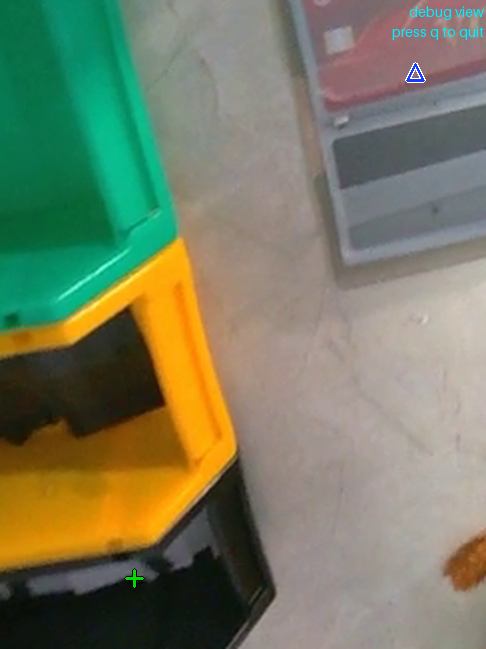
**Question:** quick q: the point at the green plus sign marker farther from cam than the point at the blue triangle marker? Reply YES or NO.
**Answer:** YES

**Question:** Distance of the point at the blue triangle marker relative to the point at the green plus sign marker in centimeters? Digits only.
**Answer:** 32.5

